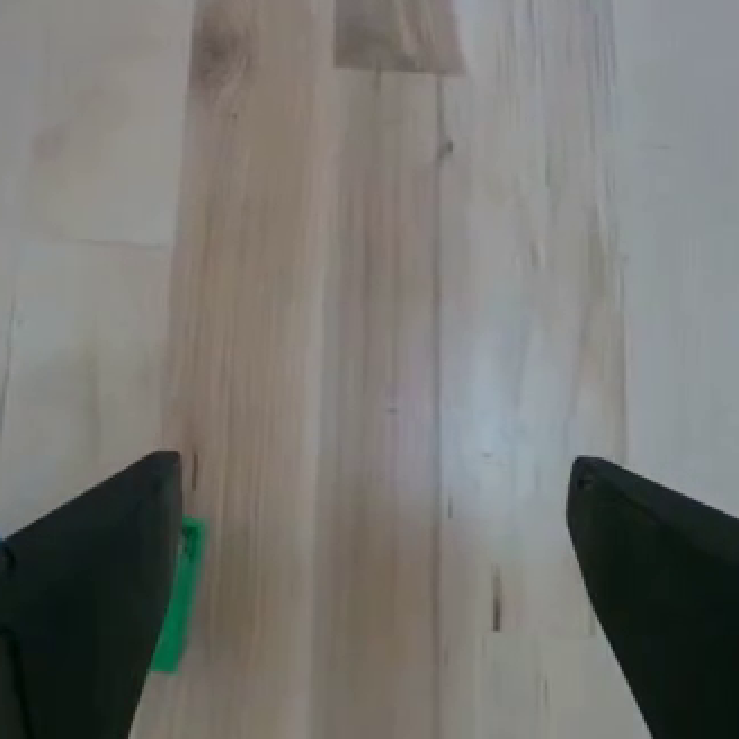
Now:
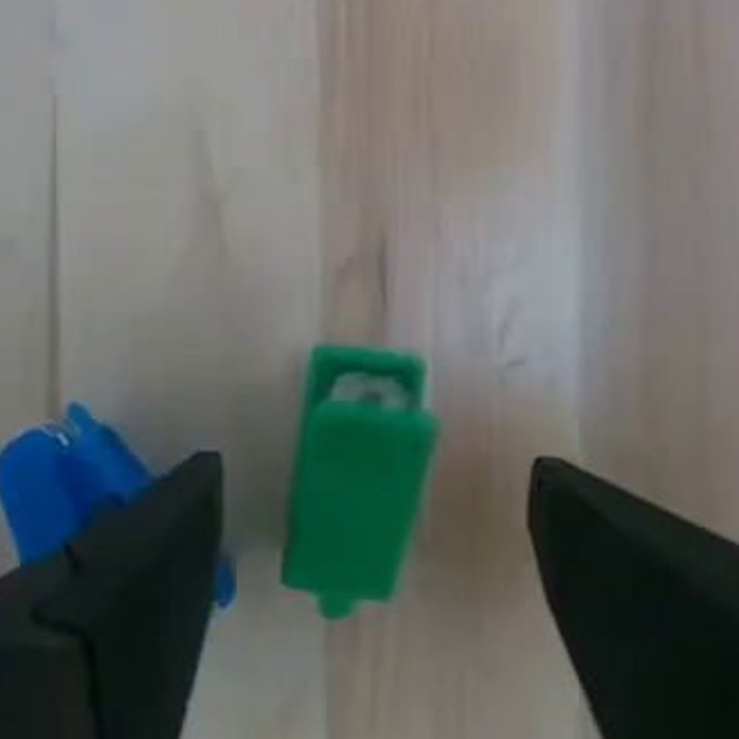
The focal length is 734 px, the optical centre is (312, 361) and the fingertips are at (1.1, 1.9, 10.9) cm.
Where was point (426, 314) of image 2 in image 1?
[220, 491]
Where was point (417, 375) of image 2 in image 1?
[199, 528]
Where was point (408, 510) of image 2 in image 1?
[185, 614]
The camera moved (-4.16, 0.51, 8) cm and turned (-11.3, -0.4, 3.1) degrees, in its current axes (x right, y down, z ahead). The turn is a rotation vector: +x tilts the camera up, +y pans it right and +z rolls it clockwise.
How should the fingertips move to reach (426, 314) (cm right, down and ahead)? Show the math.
In image 1: (220, 491)
Lens distortion: small
Corrected for the turn = (220, 491) rotated by (11.3, 0.4, -3.1) degrees = (230, 349)
Disparity in x = 230 − 426 = -196 px
Pixels from centre = 230 − 312 = -82 px
Depth = (focal length × move right − pixels from centre × move ahead) / disparity = (734 × (-4.16) − (-82) × 8) / (-196) = (-3053.44 − (-656)) / (-196) = -2397.44 / (-196) = 12.2 cm
Right of the camera = (x − centre x) × depth / focal length = (426 − 312) × 12.2 / 734 = 1.9 cm
Down from the camera = (y − centre y) × depth / focal length = (314 − 361) × 12.2 / 734 = -0.8 cm
From the fingertips = (right, down, depth) − fingertips = (1.9, -0.8, 12.2) − (1.1, 1.9, 10.9) = (0.8, -2.7, 1.3) cm
Would the fingertips close on that exact spot? no
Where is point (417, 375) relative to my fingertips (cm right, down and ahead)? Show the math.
In image 1: (199, 528)
Lens distortion: small
Corrected for the turn = (199, 528) rotated by (11.3, 0.4, -3.1) degrees = (212, 386)
Disparity in x = 212 − 417 = -205 px
Pixels from centre = 212 − 312 = -100 px
Depth = (focal length × move right − pixels from centre × move ahead) / disparity = (734 × (-4.16) − (-100) × 8) / (-205) = (-3053.44 − (-800)) / (-205) = -2253.44 / (-205) = 11.0 cm
Right of the camera = (x − centre x) × depth / focal length = (417 − 312) × 11.0 / 734 = 1.6 cm
Down from the camera = (y − centre y) × depth / focal length = (375 − 361) × 11.0 / 734 = 0.2 cm
From the fingertips = (right, down, depth) − fingertips = (1.6, 0.2, 11.0) − (1.1, 1.9, 10.9) = (0.5, -1.7, 0.1) cm
Would the fingertips close on that exact spot? maybe
